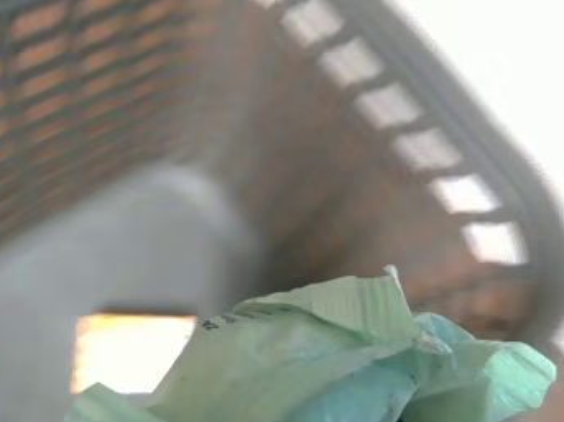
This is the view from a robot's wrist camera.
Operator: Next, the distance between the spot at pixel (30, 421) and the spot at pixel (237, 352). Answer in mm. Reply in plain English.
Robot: The segment joining the spot at pixel (30, 421) and the spot at pixel (237, 352) has a length of 354 mm.
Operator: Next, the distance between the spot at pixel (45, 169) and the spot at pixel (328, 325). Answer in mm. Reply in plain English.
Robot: The segment joining the spot at pixel (45, 169) and the spot at pixel (328, 325) has a length of 325 mm.
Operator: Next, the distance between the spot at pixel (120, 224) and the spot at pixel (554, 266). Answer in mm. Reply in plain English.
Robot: The segment joining the spot at pixel (120, 224) and the spot at pixel (554, 266) has a length of 335 mm.
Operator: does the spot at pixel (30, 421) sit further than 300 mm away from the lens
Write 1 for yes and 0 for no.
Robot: 1
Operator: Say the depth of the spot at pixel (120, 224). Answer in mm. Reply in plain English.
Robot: The estimated depth of the spot at pixel (120, 224) from the camera is 459 mm.
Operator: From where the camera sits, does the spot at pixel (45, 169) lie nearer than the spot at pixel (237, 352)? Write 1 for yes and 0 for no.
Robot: 0
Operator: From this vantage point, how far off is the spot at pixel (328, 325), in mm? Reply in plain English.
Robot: Relative to the camera, the spot at pixel (328, 325) sits at a depth of 89 mm.
